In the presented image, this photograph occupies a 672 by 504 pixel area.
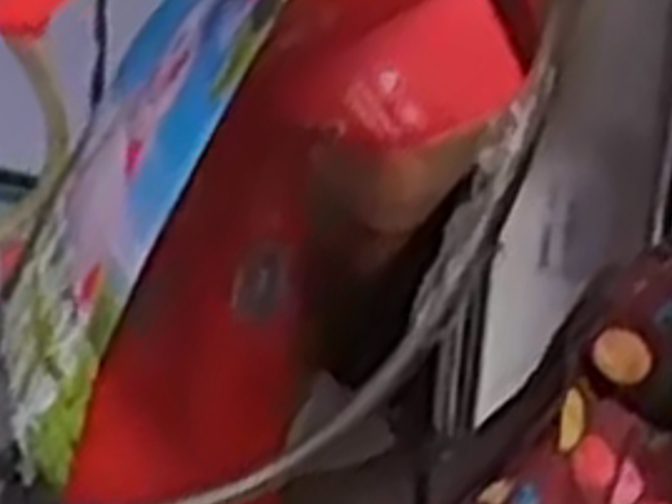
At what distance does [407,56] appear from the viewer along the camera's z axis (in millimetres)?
665

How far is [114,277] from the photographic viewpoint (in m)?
0.70

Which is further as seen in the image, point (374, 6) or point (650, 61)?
point (650, 61)

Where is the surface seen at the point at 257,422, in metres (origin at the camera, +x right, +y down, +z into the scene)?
(-0.030, 0.065, 0.766)

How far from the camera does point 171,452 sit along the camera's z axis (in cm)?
72.0

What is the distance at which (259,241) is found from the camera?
71.9 centimetres

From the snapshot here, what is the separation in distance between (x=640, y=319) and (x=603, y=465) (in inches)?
1.75

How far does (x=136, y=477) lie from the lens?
0.72 metres

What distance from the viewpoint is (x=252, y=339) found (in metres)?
0.74

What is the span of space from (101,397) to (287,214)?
0.09m

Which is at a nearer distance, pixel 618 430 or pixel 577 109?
pixel 618 430

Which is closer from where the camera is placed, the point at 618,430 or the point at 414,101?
the point at 618,430

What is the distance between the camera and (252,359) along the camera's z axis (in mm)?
754

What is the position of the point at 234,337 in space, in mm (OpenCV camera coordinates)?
(-37, 31, 733)

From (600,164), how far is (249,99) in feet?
0.48

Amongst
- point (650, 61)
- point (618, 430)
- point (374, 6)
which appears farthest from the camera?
point (650, 61)

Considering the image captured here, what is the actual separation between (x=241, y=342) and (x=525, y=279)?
0.11m

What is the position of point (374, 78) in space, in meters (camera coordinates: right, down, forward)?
(0.013, -0.058, 0.673)

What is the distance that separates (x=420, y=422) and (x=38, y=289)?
167mm

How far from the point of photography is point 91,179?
75.0 cm

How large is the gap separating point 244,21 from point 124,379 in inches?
5.37

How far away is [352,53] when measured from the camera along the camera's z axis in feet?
2.18

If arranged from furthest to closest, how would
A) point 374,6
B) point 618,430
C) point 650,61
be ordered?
1. point 650,61
2. point 374,6
3. point 618,430
